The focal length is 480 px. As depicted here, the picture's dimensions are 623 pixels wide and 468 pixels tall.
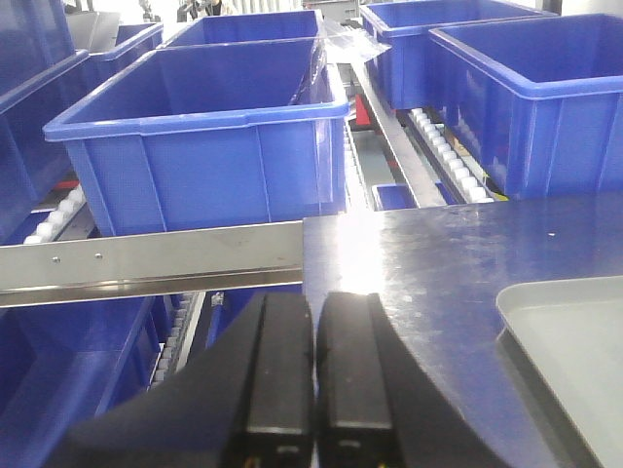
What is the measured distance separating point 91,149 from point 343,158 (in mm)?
301

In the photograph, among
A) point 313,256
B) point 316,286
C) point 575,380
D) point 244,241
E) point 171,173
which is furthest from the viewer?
point 244,241

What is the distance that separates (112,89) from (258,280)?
1.167 feet

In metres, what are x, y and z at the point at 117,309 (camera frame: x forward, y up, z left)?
(1.287, -0.257, 0.485)

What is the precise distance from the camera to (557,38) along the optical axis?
2.869ft

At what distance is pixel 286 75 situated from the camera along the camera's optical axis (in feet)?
3.099

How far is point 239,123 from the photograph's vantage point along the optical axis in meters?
0.535

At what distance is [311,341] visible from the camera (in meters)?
0.100

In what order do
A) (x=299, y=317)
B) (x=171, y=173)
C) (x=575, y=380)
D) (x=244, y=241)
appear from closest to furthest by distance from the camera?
(x=299, y=317)
(x=575, y=380)
(x=171, y=173)
(x=244, y=241)

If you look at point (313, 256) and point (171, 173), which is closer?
point (313, 256)

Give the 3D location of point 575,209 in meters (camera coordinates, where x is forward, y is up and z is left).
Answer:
(0.560, 0.004, -0.318)

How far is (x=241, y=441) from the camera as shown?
0.235 feet

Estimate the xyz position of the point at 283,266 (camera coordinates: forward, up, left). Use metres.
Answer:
(0.667, -0.075, 0.022)

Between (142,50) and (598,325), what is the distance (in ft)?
3.326

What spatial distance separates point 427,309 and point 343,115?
24.9 cm

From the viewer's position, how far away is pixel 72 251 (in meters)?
0.648

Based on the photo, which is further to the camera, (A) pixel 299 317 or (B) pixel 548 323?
(B) pixel 548 323

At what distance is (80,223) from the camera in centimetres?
68.2

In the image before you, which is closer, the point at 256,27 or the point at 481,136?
the point at 481,136

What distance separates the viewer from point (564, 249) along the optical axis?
476 mm

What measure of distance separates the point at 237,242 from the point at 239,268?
45 mm

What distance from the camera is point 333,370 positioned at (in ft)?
0.287

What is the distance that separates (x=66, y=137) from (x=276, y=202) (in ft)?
0.837
